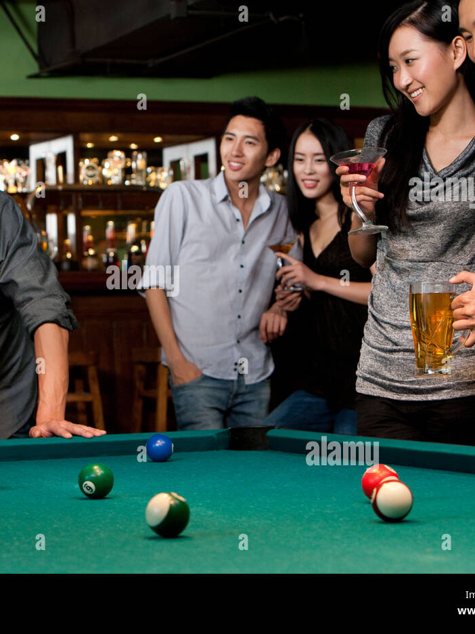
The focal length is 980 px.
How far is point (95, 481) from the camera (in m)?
1.716
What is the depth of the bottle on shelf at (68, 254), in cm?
654.3
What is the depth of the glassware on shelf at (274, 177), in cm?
723.8
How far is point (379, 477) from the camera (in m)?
1.637
